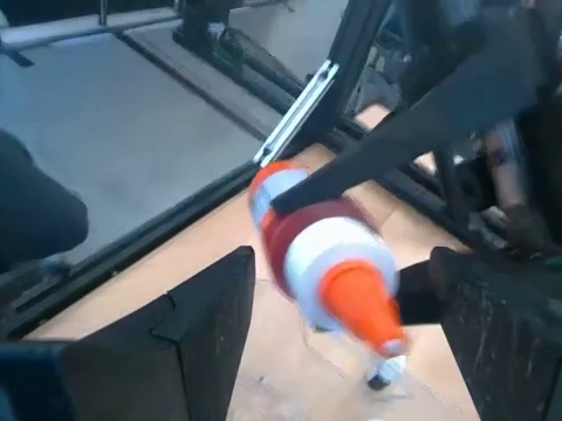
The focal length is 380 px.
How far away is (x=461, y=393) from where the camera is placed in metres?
0.332

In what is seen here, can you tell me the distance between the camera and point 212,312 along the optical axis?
7.5cm

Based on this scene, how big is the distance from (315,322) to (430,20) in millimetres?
125

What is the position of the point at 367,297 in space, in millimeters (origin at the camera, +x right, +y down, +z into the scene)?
(19, 19, 82)

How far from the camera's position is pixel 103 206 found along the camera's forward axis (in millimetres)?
1375

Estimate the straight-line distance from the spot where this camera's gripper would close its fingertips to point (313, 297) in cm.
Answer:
1.9

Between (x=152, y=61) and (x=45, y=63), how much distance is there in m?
0.503

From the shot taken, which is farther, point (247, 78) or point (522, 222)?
point (247, 78)

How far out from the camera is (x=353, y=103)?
0.533 m

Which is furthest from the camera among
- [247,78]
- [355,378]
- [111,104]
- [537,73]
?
[111,104]

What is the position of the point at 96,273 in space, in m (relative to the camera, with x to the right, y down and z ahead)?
(-0.150, 0.051, 0.322)

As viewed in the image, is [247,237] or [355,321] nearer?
[355,321]

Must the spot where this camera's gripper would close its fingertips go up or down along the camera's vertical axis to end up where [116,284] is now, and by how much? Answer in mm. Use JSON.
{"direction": "down", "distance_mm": 43}

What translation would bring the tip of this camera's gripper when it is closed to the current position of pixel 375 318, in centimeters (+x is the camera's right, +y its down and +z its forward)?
(0.1, 0.4, -3.2)

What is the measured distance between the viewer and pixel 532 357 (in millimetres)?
63

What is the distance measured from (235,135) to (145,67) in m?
0.675

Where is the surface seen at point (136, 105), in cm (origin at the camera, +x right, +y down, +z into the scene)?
(-66.5, -48.5, 180.4)

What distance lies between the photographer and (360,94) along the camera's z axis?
1.745ft

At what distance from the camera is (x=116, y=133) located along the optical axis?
1.639 meters

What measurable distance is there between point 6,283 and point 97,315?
0.221 feet

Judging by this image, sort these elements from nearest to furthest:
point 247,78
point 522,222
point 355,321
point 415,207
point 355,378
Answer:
1. point 355,321
2. point 522,222
3. point 355,378
4. point 415,207
5. point 247,78

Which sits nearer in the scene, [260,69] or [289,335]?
[289,335]

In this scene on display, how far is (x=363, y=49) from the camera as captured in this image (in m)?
0.454

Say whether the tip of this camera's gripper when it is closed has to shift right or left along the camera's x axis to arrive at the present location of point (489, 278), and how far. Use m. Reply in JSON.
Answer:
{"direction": "right", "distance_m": 0.030}

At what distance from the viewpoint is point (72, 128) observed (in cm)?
159.7

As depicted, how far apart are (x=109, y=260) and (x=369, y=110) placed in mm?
439

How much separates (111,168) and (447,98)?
1.563 meters
